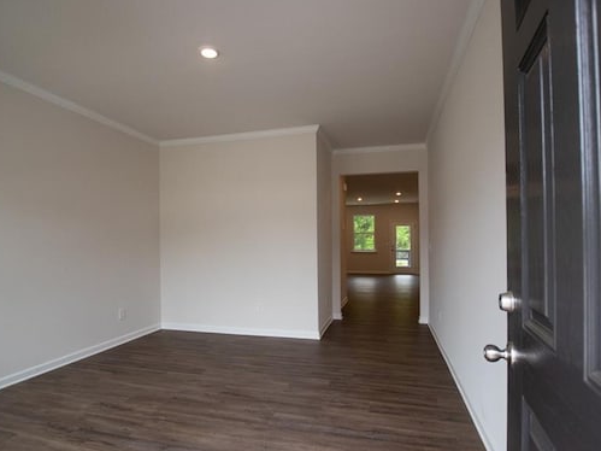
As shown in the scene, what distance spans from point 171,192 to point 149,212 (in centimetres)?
41

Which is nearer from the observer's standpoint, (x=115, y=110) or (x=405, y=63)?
(x=405, y=63)

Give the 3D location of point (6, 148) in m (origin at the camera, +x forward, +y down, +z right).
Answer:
(2.77, -0.64, -2.47)

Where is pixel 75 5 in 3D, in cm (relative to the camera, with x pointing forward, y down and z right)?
(195, -127, -131)

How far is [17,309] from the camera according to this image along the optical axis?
9.14 ft

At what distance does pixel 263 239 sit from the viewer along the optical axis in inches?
170

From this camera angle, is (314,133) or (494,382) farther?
(314,133)

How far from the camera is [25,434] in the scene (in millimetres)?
2030

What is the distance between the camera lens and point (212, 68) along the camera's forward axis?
8.77 ft

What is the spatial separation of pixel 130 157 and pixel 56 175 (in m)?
1.05

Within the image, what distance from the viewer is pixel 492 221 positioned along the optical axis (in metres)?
1.77

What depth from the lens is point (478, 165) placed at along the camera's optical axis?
202cm

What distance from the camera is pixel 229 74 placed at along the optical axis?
9.08ft

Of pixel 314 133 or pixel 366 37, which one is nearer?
pixel 366 37

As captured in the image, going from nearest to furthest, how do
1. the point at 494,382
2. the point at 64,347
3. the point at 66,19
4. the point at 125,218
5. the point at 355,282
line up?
the point at 494,382 < the point at 66,19 < the point at 64,347 < the point at 125,218 < the point at 355,282

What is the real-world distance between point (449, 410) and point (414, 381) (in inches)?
19.5

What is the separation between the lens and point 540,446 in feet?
2.28

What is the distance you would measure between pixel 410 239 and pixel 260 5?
11034mm

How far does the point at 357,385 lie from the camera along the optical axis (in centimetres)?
274

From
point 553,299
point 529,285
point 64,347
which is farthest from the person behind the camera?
point 64,347

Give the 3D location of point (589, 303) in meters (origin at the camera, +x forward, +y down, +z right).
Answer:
(0.49, 0.11, 0.42)

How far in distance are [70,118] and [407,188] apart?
775cm

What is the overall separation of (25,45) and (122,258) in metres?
2.32
